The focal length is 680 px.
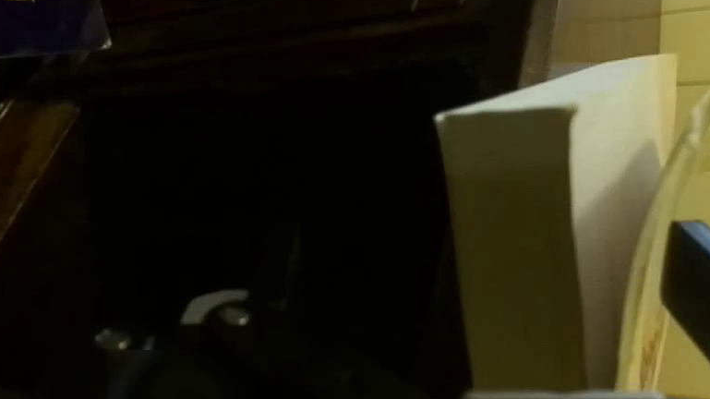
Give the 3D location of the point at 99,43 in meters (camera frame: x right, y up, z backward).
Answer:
(-0.125, 0.077, -0.330)

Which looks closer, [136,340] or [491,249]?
[136,340]

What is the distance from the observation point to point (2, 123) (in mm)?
319

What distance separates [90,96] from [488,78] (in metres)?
0.219

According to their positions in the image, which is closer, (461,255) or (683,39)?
(461,255)

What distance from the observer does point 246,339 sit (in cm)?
10.9

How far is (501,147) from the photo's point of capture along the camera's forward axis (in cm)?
12.6

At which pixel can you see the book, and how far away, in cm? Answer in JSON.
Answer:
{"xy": [519, 238], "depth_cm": 13.0}

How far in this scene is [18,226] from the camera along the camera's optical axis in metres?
0.324

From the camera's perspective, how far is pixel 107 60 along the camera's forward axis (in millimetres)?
341

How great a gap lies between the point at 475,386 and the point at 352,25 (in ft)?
0.548

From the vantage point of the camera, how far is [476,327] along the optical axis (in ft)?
0.459

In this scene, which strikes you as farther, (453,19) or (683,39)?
(683,39)

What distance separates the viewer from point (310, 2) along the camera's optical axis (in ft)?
0.950

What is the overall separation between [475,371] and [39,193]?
0.264 metres

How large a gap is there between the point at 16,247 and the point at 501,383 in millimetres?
263

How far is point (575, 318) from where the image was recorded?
0.425 feet

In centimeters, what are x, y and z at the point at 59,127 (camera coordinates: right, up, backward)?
(-15.0, 3.7, -34.4)
